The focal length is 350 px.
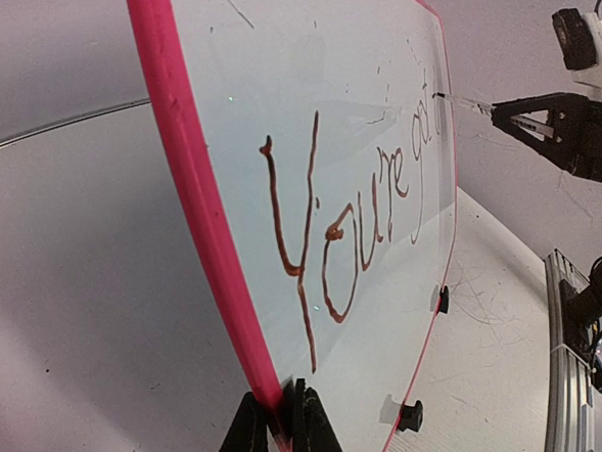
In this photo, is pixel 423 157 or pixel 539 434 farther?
pixel 539 434

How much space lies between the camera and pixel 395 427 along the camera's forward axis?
9.20 inches

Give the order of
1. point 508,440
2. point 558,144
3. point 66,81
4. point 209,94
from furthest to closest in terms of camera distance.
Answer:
point 66,81, point 508,440, point 558,144, point 209,94

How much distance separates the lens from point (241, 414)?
0.075 meters

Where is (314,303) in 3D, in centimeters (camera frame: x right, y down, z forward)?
(0.4, 2.2, 9.8)

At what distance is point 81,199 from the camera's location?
301mm

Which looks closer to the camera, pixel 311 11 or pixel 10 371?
pixel 311 11

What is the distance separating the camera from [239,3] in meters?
0.061

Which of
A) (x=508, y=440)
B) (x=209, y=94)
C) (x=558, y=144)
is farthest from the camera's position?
(x=508, y=440)

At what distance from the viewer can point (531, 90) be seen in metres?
0.549

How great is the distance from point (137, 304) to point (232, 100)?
0.245 m

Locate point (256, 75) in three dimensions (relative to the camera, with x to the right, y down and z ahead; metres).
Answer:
(-0.009, -0.032, 0.069)

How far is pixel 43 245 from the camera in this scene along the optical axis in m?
0.249

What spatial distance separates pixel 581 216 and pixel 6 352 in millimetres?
914

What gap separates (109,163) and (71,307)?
18.8 centimetres

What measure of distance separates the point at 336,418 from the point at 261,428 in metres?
0.065

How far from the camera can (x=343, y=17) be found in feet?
0.345

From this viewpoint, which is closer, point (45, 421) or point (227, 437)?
point (227, 437)

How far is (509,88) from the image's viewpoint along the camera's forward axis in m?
0.574

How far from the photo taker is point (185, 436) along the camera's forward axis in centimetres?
20.3

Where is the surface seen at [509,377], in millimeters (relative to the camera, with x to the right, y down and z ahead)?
(262, 188, 354)

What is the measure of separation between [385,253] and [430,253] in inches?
4.89

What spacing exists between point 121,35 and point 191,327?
0.390 metres
